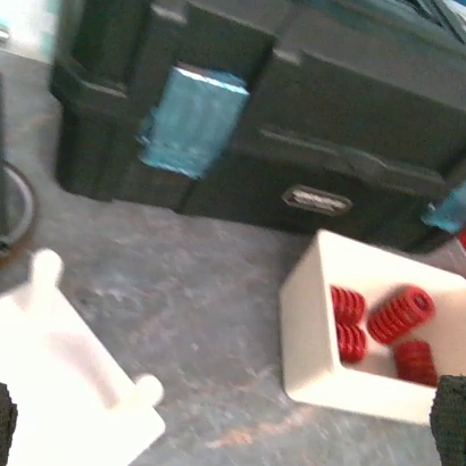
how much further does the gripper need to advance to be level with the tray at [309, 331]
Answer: The remaining forward travel before the fingers are even with the tray at [309, 331] is 18.8 centimetres.
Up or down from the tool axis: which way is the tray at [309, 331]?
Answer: For pointing at the tray at [309, 331], the required vertical shift in the gripper's frame is down.
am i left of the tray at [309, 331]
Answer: Yes.
